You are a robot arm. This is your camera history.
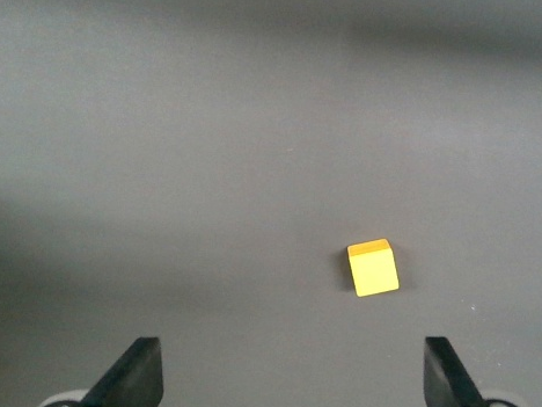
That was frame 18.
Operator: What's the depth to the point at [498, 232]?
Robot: 53.7 cm
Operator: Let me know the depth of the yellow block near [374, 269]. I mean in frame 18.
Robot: 51.1 cm
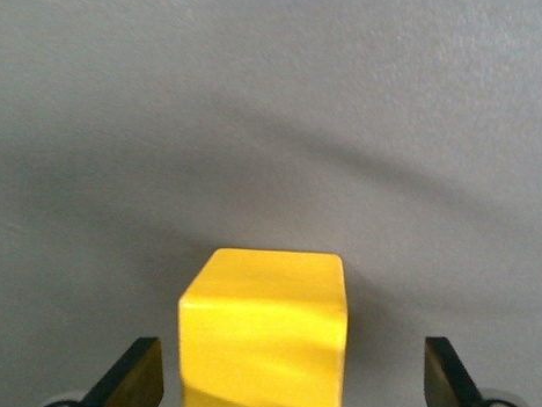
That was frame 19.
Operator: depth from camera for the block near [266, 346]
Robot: 12.5 cm
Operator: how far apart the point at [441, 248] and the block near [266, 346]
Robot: 8.4 cm
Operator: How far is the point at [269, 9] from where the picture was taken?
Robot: 15.9 cm
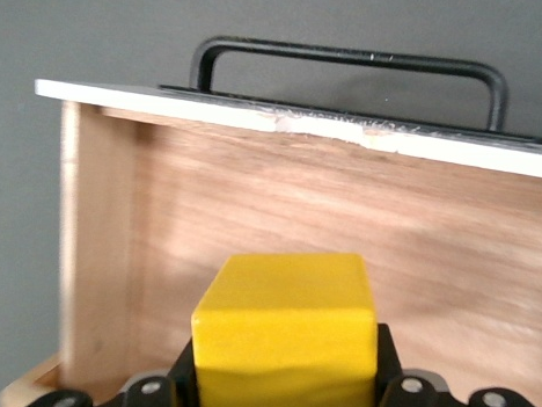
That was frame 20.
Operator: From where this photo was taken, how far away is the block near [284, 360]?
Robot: 12.0 cm
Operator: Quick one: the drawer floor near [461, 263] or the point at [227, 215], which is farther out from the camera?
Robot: The point at [227, 215]
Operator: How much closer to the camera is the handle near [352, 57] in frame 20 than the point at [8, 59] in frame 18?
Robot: 34.4 cm
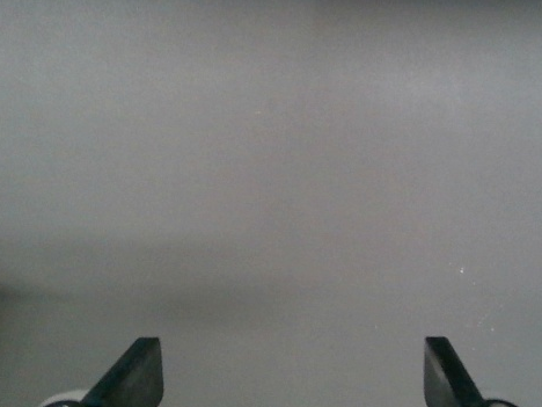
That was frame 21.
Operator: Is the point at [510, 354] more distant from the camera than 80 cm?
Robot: No
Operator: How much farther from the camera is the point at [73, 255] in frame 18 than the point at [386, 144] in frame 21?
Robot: 9.2 cm
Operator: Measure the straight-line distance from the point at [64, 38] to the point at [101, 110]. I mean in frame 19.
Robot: 2.8 cm
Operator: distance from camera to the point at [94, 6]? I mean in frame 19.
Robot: 16.4 cm
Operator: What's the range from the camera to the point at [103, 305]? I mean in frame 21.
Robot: 58.2 cm
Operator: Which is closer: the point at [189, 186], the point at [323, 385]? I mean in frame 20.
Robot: The point at [323, 385]
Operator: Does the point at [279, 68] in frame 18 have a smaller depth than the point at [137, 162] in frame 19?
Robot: No
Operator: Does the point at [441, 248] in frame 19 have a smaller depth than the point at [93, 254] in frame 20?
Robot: Yes
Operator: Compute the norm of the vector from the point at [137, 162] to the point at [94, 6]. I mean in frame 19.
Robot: 5.7 cm
